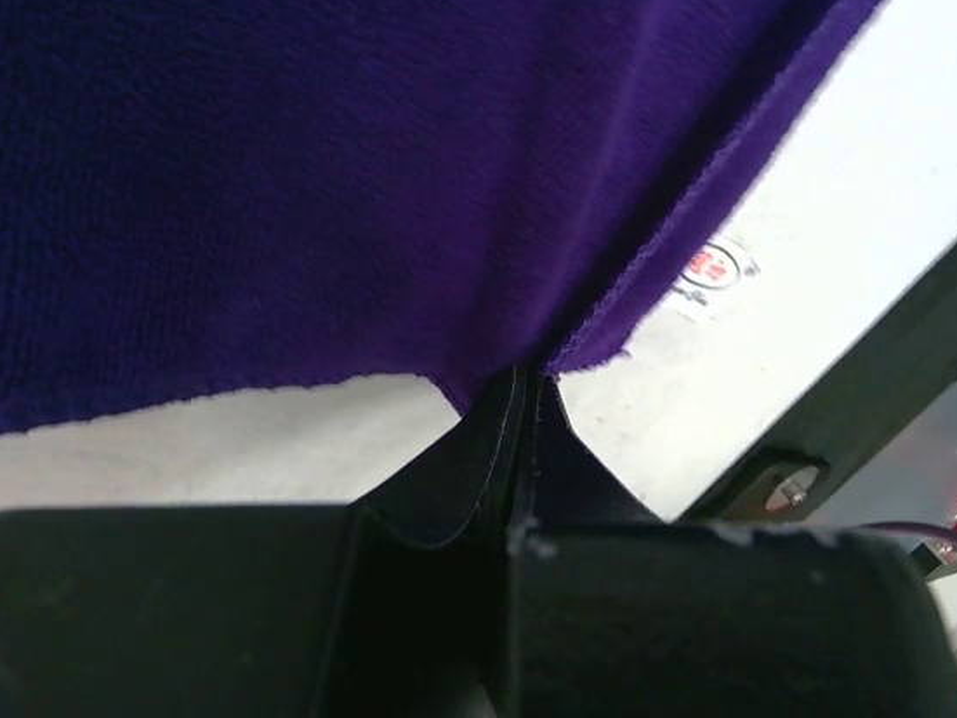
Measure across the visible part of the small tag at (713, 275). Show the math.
Real span ≈ 2.3 cm
Edges: (678, 310), (742, 248)
Span in pixels = sqrt((742 - 678)^2 + (310 - 248)^2) = 89 px
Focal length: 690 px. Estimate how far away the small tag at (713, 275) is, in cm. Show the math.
Depth = focal length * real span / span in pixels = 690 * 2.3 / 89 = 17.8 cm
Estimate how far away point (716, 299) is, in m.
0.187
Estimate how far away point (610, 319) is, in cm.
16.8
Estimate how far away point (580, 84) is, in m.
0.123
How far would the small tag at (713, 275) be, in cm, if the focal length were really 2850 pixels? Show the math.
Depth = focal length * real span / span in pixels = 2850 * 2.3 / 89 = 73.7 cm
